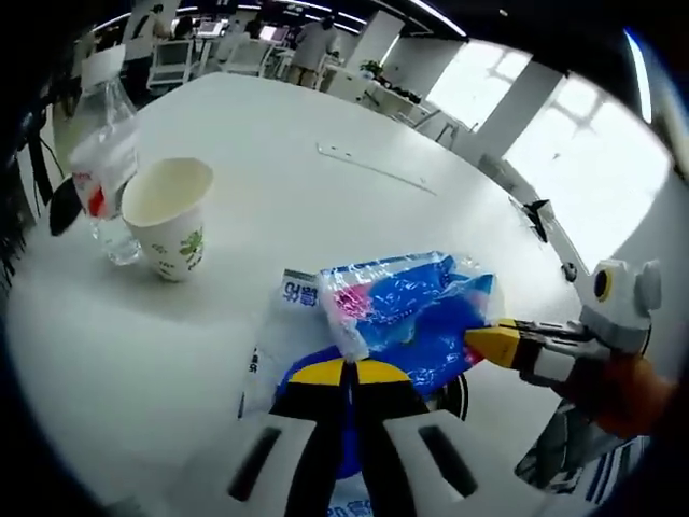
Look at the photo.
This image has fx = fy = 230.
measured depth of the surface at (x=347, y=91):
245.3 cm.
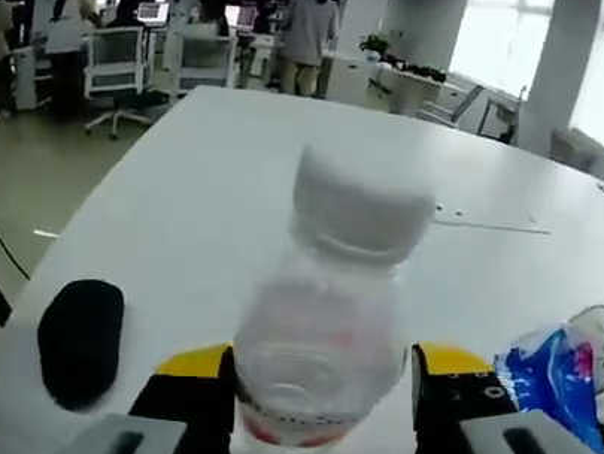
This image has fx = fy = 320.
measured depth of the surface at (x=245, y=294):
25.8 cm.
